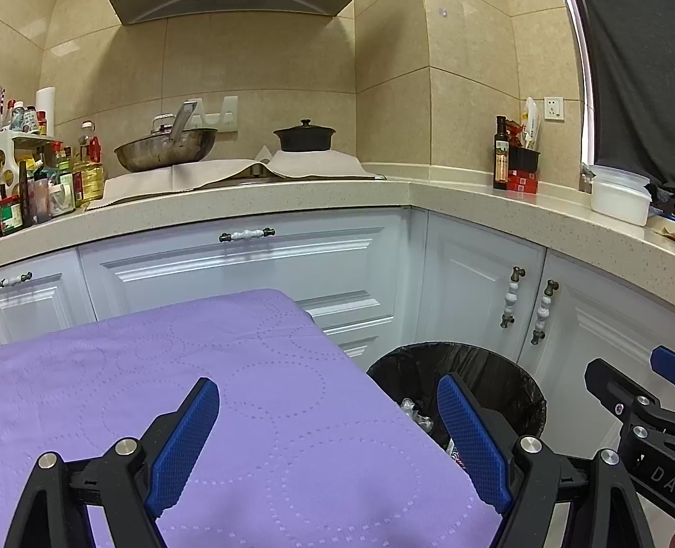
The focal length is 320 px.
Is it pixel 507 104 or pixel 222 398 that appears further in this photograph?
pixel 507 104

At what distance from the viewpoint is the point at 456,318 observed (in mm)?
696

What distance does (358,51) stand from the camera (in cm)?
109.0

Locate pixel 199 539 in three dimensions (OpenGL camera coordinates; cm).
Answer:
(-9.3, -17.8, -13.9)

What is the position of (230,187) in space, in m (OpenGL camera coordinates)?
(-0.218, 0.181, -0.604)

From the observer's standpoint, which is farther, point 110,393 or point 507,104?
point 507,104

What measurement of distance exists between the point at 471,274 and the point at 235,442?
57.1 cm

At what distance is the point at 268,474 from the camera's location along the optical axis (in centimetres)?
20.2

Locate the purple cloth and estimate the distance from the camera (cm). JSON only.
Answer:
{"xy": [272, 441], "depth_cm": 23.4}

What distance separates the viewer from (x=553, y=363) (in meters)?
0.442

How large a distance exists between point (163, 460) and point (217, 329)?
371mm

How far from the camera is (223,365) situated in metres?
0.331

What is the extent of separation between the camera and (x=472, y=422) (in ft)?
0.265

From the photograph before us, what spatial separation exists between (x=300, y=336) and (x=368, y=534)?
27.3 cm

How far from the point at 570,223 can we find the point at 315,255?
1.791 ft

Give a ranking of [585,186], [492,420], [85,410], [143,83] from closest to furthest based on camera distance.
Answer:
[492,420] → [85,410] → [585,186] → [143,83]

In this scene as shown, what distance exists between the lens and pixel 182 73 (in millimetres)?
902

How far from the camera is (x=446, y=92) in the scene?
0.800m
